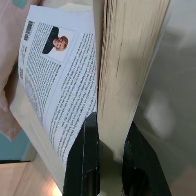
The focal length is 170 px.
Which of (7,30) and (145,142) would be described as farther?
(7,30)

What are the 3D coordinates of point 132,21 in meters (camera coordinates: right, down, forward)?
(0.013, -0.030, 0.064)

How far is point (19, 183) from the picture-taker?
38.10 inches

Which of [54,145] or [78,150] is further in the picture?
[54,145]

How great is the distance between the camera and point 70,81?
132 millimetres

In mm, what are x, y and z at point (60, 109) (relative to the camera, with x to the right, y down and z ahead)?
(-30, 9, 132)

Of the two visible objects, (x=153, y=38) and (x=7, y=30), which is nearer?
(x=153, y=38)

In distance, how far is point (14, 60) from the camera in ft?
1.069

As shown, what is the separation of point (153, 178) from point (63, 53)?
0.119 m

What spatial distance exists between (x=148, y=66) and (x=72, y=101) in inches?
2.82

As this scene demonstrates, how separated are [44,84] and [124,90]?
0.105 m

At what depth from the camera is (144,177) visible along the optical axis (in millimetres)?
66

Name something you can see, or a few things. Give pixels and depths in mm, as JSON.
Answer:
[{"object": "book", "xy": [126, 61], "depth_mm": 69}]

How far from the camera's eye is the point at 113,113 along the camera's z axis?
2.87 inches

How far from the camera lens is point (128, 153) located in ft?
0.238

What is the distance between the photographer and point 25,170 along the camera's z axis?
97.3 centimetres

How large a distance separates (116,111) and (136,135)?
0.051 ft

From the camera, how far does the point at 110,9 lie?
6.4cm
